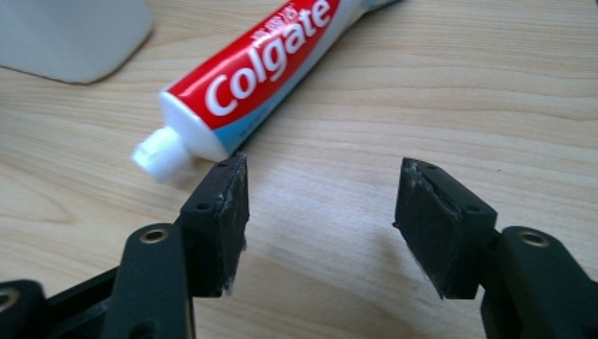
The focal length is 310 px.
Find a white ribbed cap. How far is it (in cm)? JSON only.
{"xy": [161, 156], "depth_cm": 11.6}
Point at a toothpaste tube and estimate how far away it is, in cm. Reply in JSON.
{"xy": [219, 102], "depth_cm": 11.5}
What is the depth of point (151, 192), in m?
0.137
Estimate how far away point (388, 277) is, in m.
0.110
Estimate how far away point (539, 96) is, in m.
0.147
